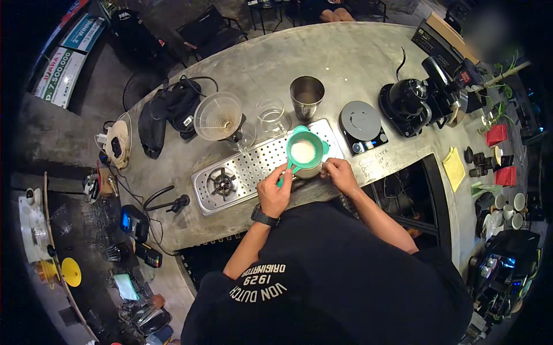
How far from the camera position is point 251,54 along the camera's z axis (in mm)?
608

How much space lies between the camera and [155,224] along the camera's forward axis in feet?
1.96

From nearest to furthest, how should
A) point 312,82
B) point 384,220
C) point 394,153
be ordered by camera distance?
point 384,220 → point 312,82 → point 394,153

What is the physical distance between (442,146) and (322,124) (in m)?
0.58

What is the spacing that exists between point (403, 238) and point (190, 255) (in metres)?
0.85

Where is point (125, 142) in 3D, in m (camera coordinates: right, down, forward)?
(-0.795, -0.179, 0.614)

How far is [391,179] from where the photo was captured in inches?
49.72

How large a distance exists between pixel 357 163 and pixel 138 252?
41.82 inches

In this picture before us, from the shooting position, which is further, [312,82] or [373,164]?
[373,164]

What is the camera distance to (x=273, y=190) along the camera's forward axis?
1.256ft

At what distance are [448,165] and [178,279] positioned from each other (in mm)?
1281

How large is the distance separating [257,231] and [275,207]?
0.232ft

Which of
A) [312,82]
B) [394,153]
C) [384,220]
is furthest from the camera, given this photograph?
[394,153]

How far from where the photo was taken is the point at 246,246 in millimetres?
393

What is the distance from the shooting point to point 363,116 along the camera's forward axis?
522mm

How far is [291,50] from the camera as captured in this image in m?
0.60

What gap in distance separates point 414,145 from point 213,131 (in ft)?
2.28

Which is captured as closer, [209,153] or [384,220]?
[384,220]

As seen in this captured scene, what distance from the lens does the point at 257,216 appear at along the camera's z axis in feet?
1.33

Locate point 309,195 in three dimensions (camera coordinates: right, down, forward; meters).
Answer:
(0.086, 0.056, 0.558)

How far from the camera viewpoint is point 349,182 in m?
0.42

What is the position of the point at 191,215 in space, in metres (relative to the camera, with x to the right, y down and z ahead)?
(-0.339, 0.143, 0.588)
